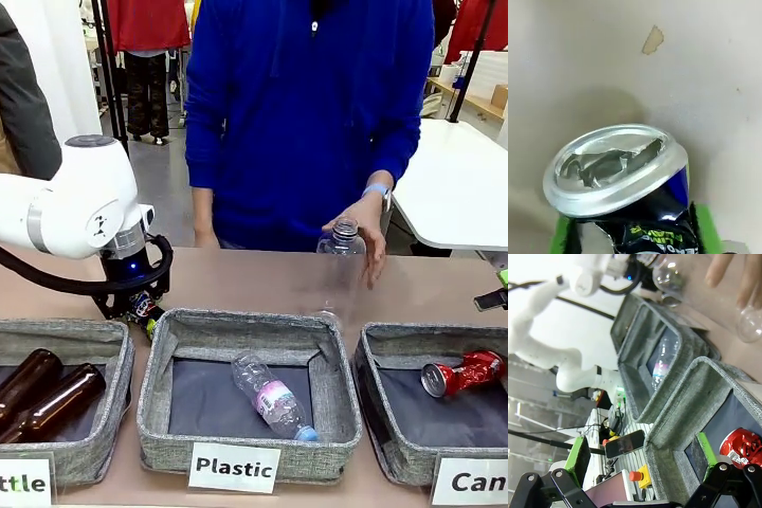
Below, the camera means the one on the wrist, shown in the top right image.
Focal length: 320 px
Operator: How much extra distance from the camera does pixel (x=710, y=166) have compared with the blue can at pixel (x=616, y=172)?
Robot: By about 4.7 cm.
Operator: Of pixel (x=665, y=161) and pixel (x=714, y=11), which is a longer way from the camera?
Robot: The more distant is pixel (x=714, y=11).
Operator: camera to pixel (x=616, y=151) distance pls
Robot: It's roughly 11.8 cm from the lens.
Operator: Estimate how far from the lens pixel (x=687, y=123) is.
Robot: About 14.7 cm.
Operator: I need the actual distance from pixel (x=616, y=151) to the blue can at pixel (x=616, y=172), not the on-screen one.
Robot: I'd say 1.1 cm.
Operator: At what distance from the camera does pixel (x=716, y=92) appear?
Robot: It's about 14.5 cm away.
